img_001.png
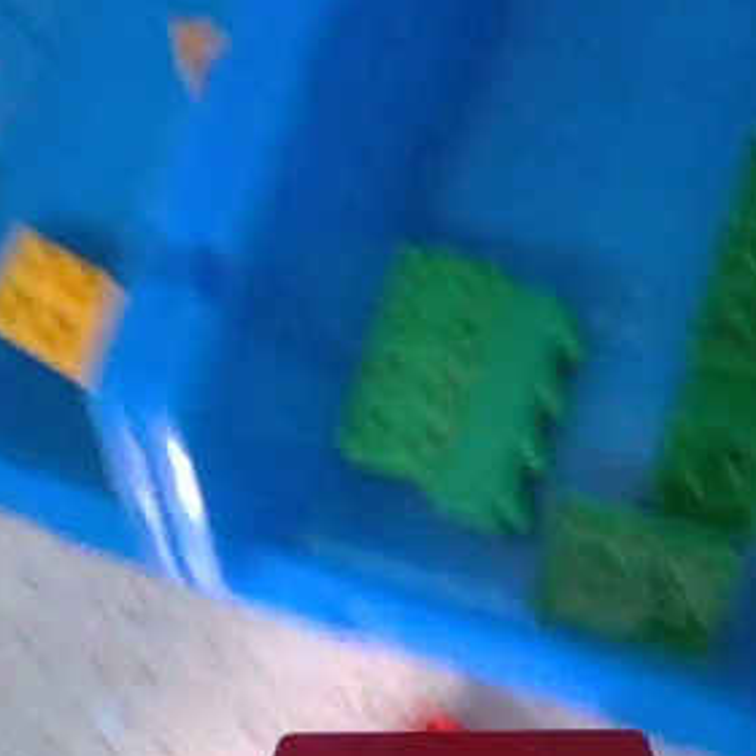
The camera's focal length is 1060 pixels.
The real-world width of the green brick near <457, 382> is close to 5.9 centimetres.
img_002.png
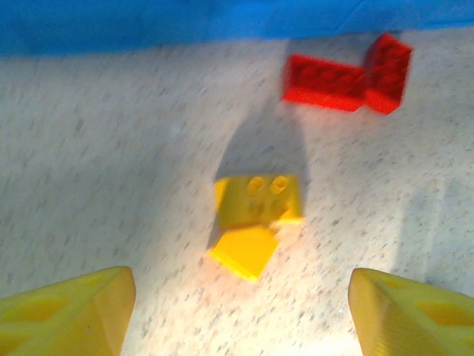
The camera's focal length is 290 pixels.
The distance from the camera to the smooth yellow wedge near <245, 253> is 16.6 centimetres.
